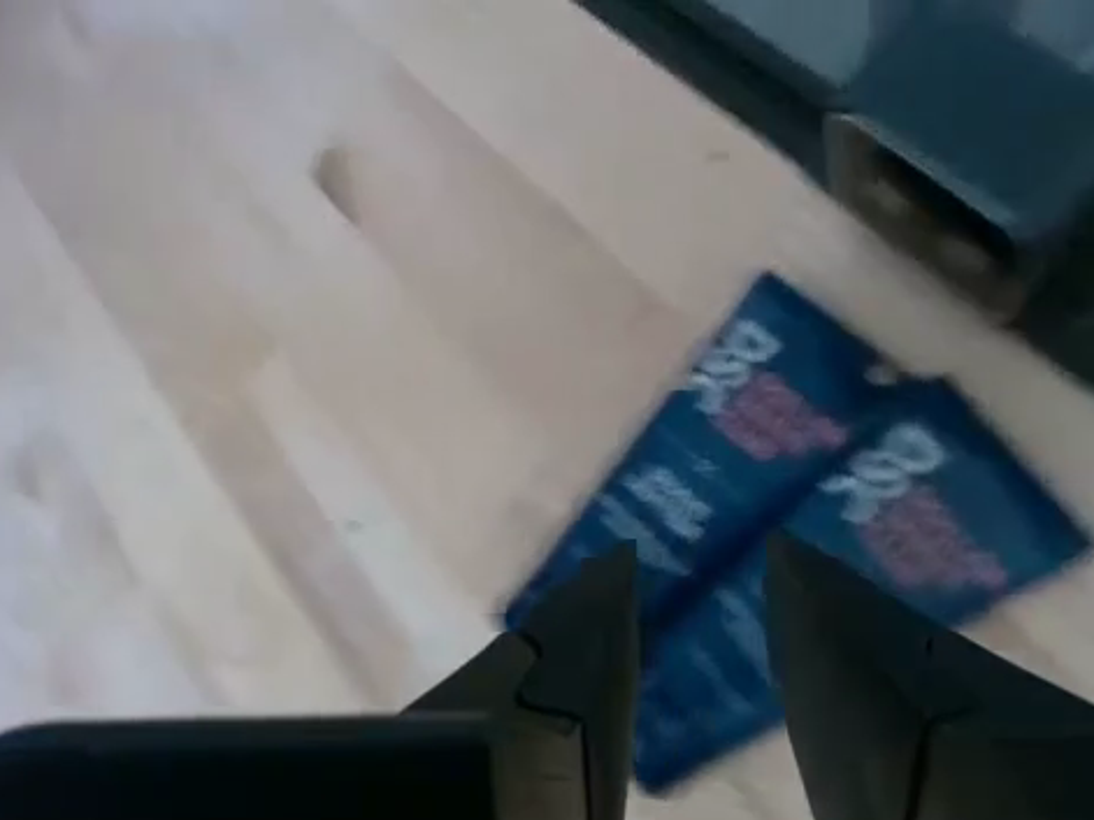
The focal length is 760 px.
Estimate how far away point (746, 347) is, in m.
0.17
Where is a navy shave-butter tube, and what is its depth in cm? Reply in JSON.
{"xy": [744, 437], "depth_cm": 16.3}
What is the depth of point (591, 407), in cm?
19.1
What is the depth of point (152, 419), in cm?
25.3
